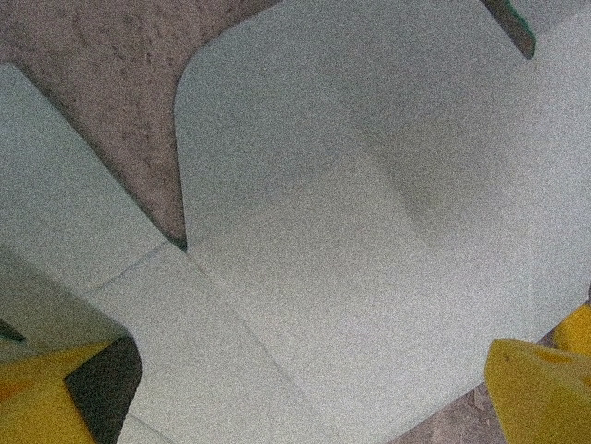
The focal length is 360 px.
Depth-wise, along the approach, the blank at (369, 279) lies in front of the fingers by 1.3 inches.
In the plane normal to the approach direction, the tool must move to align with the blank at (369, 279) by 0.8 inches to the right and 0.1 inches up.
